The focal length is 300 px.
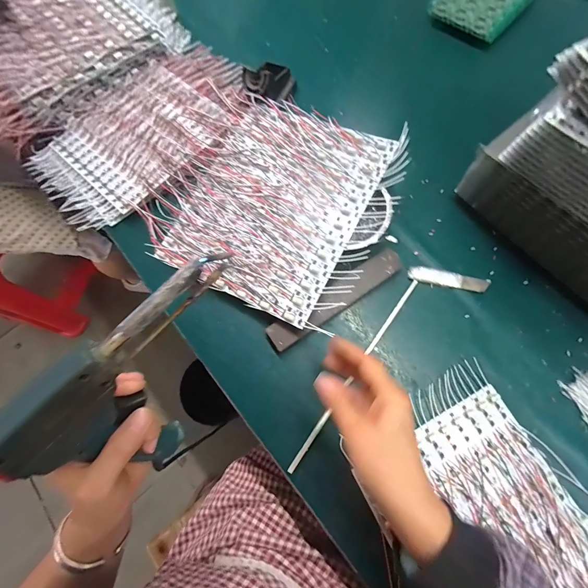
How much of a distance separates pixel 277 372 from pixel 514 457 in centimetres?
28.2

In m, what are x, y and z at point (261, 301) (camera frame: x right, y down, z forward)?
(-0.040, 0.009, 0.377)

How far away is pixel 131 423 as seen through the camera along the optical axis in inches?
8.86

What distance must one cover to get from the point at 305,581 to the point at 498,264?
46.6 cm

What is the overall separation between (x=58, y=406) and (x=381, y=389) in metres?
0.228

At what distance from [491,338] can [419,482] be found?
0.242 meters

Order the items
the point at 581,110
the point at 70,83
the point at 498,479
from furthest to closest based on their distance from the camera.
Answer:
the point at 70,83
the point at 498,479
the point at 581,110

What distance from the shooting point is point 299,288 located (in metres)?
0.374

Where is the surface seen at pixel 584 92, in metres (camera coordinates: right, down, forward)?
(0.270, -0.188, 0.282)

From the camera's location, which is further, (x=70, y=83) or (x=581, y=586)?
(x=70, y=83)

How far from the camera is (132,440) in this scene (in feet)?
0.732

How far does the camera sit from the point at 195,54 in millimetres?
524

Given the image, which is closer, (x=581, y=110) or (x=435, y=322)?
(x=581, y=110)

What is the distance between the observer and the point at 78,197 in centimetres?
45.0

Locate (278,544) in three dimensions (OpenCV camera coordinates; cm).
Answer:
(-1.9, 31.6, 38.1)

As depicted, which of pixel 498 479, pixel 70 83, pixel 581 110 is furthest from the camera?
pixel 70 83

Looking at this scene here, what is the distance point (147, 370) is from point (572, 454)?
985mm

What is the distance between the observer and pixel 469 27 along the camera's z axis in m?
0.542

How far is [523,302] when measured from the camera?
1.303ft

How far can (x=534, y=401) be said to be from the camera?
35.9cm

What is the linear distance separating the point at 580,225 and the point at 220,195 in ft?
1.465

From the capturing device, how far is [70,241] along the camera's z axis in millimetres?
785

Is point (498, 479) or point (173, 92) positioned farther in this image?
point (173, 92)
